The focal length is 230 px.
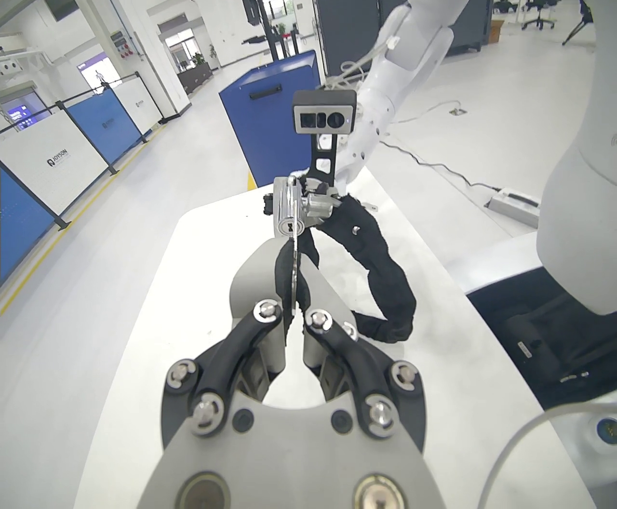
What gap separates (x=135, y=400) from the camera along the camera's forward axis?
0.354m

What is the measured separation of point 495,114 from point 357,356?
9.103 ft

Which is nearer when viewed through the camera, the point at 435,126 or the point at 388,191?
the point at 388,191

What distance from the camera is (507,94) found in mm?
2040

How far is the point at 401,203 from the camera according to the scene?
146.0 cm

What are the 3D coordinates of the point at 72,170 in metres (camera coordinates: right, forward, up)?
(-3.108, 3.014, 1.234)

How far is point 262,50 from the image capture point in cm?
522.5

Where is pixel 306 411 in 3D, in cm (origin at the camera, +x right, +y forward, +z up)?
(0.3, 6.1, -4.1)

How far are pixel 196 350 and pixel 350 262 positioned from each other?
0.312 meters

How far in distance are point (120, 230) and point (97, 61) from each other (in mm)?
4946

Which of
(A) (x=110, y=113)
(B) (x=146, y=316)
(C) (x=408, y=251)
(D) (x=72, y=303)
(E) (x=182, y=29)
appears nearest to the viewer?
(C) (x=408, y=251)

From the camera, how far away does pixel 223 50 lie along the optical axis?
207.40 inches

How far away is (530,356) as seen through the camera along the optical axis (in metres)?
0.526

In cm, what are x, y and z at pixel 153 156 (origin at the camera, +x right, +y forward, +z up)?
(-238.5, 378.5, 171.6)

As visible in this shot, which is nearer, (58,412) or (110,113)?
(58,412)

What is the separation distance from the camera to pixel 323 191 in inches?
9.25

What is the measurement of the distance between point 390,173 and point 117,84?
5.534m

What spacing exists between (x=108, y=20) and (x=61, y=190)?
355.8 centimetres

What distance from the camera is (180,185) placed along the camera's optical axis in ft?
8.546

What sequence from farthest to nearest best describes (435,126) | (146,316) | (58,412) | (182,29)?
1. (182,29)
2. (435,126)
3. (58,412)
4. (146,316)

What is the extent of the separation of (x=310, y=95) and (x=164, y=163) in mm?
3866

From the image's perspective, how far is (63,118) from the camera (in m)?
2.992

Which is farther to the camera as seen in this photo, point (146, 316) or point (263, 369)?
point (146, 316)
